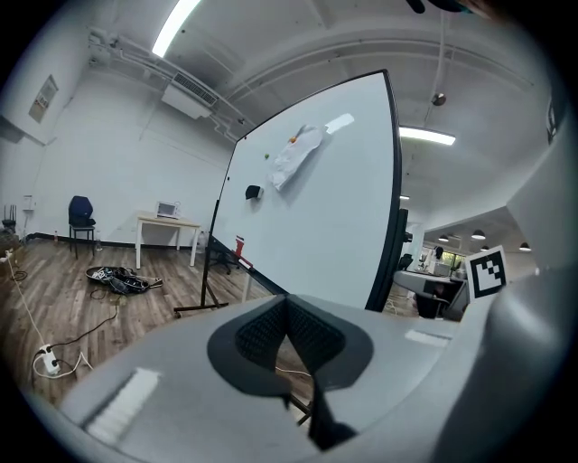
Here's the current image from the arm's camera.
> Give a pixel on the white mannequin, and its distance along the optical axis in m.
I don't see a white mannequin.
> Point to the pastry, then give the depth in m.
I don't see the pastry anywhere in the frame.
> Now determine: the point at (206,216) or the point at (171,152), which is farther from the camera? Answer in a sentence.
The point at (206,216) sits farther back.
> Give me the direct distance from the point at (184,206) to the point at (195,200). Tell me briefly.
0.28 m
> Where in the image do you see a small white table, and how far from the camera (in m)?
(167,224), 1.54 m
